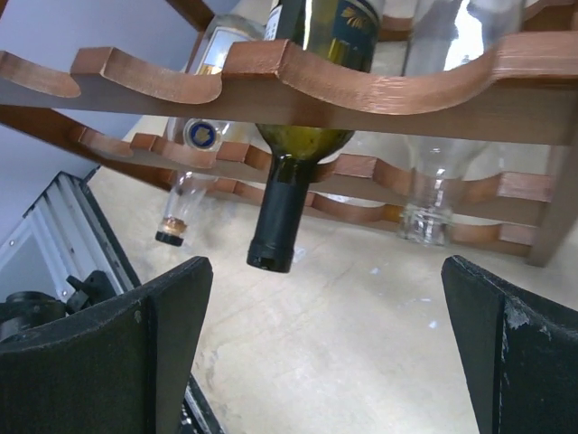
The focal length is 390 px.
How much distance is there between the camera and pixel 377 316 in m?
0.35

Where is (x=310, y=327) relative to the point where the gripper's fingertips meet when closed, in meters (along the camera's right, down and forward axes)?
(0.007, 0.091, 0.235)

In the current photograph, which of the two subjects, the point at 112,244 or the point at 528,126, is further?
the point at 112,244

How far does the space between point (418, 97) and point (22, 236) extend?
2.273ft

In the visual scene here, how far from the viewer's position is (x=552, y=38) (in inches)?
3.61

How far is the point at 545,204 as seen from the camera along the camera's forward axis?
18.1cm

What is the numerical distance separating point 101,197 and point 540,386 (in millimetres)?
611

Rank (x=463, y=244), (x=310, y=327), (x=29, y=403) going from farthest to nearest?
(x=310, y=327), (x=463, y=244), (x=29, y=403)

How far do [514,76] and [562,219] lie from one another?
0.11 metres

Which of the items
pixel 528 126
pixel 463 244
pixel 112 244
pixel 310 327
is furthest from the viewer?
pixel 112 244

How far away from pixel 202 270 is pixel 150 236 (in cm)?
40.6

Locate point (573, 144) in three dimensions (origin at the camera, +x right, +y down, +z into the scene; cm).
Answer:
(8.2, -2.1, 10.5)

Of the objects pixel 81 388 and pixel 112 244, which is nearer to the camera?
pixel 81 388

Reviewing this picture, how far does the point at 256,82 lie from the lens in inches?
5.67

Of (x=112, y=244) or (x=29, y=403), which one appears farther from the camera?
(x=112, y=244)

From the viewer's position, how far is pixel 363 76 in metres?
0.14

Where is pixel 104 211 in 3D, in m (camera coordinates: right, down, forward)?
(-0.258, -0.008, 0.581)

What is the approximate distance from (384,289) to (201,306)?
0.811 feet

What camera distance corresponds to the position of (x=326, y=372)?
0.36 metres

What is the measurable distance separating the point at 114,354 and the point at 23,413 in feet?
0.07

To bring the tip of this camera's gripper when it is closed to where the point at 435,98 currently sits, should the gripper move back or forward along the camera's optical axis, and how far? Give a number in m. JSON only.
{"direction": "back", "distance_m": 0.027}

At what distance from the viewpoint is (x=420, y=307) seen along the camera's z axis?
1.107 feet

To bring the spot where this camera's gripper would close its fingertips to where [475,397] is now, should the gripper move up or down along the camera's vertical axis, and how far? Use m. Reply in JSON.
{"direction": "down", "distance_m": 0.037}

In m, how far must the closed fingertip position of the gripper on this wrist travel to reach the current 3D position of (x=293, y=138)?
0.12

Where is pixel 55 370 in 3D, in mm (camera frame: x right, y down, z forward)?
(-39, 26, 70)

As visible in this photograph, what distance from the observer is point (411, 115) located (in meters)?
0.13

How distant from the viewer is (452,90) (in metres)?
0.12
